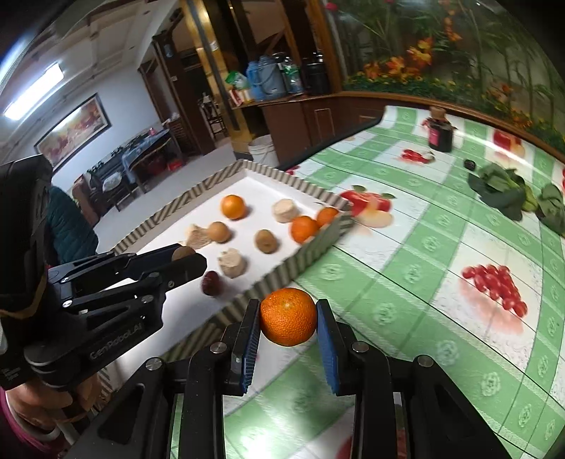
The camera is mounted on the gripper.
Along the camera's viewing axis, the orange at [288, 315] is 105 millimeters out.
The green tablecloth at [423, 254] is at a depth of 196 millimeters.
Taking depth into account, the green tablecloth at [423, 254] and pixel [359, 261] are 72 millimeters apart.
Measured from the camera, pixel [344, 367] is 69 millimeters away.
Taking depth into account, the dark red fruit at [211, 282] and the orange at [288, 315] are 130 millimeters apart.
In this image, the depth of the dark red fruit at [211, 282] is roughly 211 millimeters.
